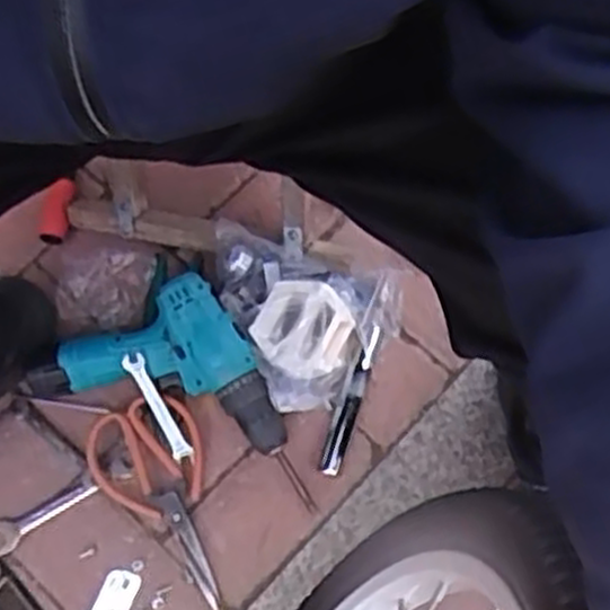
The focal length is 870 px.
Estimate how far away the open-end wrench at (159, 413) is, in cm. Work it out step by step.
Edge pixels: (128, 354), (187, 458)
Actual size across the line of sight ≈ 11.3 cm
Size in pixels = √((187 - 128)² + (458 - 354)²) = 120 px
Depth = focal length · actual size / size in pixels = 870 · 11.3 / 120 = 81.9 cm
